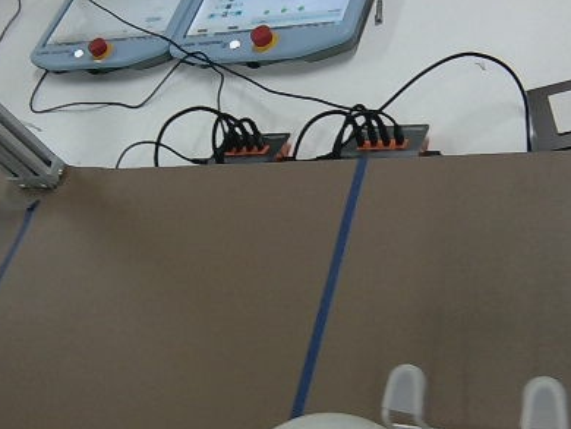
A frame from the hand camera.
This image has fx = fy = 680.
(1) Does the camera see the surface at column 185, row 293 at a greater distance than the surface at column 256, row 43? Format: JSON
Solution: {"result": false}
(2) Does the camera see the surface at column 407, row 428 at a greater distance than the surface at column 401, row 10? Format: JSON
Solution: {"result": false}
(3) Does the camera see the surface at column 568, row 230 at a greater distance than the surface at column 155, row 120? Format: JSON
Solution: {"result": false}
